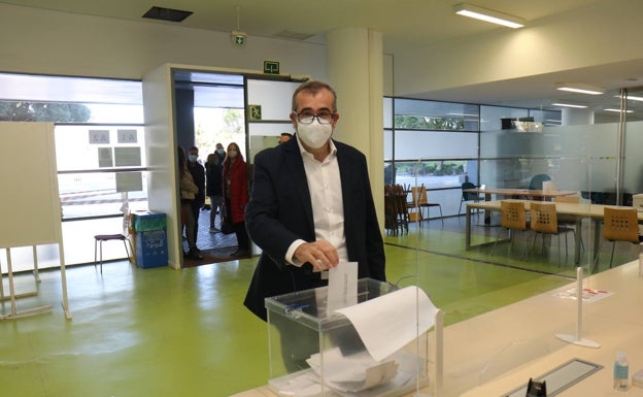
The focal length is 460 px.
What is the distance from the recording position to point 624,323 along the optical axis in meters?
1.77

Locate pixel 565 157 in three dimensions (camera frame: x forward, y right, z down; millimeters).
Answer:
(1997, 1047, -177)

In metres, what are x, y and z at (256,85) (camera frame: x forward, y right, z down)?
(6.55, -0.92, -1.60)

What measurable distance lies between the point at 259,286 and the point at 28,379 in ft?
7.65

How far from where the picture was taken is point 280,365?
1377mm

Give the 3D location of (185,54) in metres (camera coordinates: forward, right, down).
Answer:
(6.93, -2.02, -2.15)

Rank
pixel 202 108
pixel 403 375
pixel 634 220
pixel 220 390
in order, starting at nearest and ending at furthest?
pixel 403 375 → pixel 220 390 → pixel 634 220 → pixel 202 108

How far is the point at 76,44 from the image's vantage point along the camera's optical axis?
6.11 meters

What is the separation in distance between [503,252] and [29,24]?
6185 millimetres

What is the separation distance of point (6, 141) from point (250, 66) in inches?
163

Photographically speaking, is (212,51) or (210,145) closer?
(212,51)

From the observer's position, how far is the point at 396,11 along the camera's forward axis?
6.52 metres

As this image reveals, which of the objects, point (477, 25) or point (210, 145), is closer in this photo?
point (477, 25)

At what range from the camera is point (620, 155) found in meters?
8.29

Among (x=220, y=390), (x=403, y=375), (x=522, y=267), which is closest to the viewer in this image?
(x=403, y=375)

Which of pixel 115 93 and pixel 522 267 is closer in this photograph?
pixel 522 267

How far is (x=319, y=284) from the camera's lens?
1.73m

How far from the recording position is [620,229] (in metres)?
5.33

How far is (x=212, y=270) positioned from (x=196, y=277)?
0.38 m

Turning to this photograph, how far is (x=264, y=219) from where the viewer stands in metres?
1.61

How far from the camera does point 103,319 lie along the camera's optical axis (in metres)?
4.26

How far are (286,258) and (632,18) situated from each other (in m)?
6.57

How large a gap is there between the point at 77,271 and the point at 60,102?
226 centimetres
